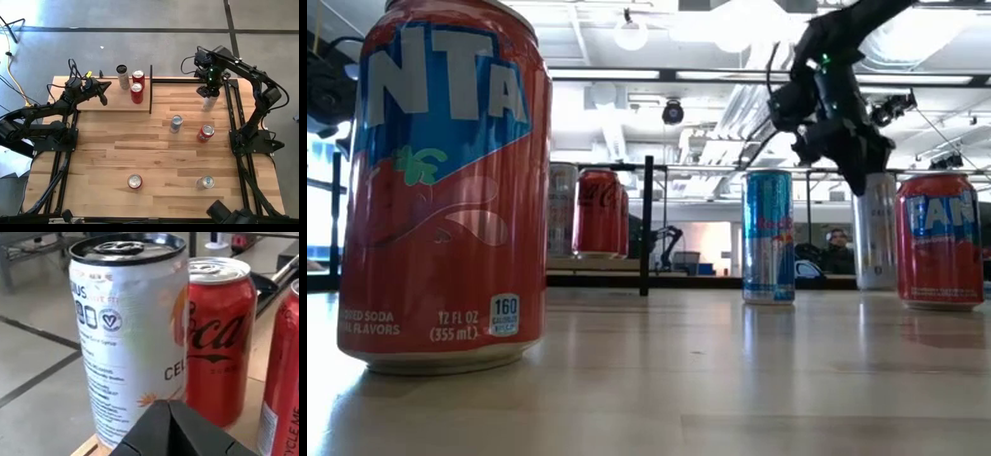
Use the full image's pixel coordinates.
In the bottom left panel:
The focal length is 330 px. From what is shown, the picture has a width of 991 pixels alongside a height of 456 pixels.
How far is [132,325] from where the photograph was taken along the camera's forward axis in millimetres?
146

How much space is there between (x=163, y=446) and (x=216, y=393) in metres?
0.172

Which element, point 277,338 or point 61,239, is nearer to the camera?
point 277,338

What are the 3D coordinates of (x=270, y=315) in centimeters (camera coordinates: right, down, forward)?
(19.5, -4.5, 54.3)

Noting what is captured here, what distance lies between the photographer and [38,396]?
5.892 feet

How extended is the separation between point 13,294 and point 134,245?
3357 millimetres

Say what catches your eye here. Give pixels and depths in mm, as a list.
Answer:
- white can (120, 334): 148 mm

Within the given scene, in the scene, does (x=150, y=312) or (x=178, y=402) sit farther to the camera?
(x=150, y=312)

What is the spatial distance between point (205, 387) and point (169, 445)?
16.0cm

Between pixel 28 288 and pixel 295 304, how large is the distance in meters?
3.461

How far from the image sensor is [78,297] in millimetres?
151

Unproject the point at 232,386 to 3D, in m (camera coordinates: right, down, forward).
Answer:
(0.060, 0.031, 0.241)

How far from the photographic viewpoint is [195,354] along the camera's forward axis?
0.733 feet

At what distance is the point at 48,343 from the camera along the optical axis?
91.62 inches

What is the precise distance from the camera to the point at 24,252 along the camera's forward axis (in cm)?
366.4

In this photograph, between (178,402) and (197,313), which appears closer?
(178,402)

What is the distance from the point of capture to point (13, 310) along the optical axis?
2.887 m

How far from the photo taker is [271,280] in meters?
0.574
